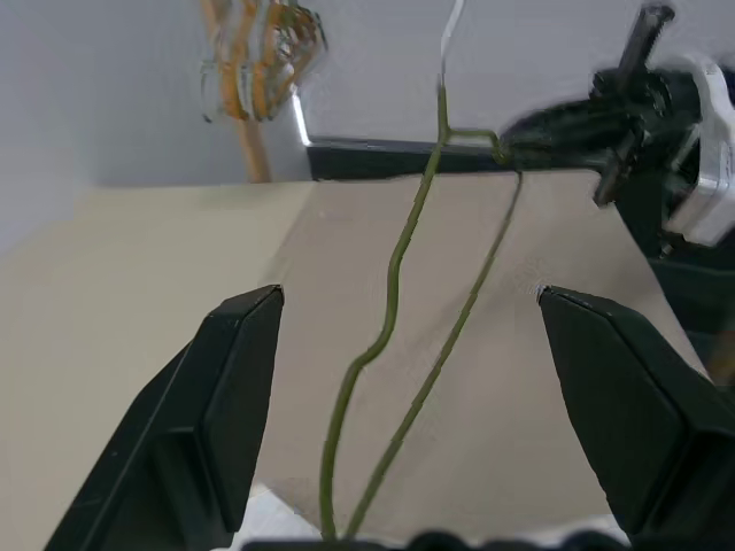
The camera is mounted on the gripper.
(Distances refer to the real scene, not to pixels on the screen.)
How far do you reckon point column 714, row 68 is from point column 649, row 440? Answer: That's roughly 271 millimeters.
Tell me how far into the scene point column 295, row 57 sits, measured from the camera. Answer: Somewhere near 620 millimeters.
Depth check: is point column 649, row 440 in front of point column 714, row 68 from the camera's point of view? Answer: Yes
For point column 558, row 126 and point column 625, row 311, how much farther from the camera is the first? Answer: Something like 178 millimeters.
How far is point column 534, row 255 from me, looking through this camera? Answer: Depth: 451 millimeters.
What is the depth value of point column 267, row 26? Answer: Looks like 537 millimeters.
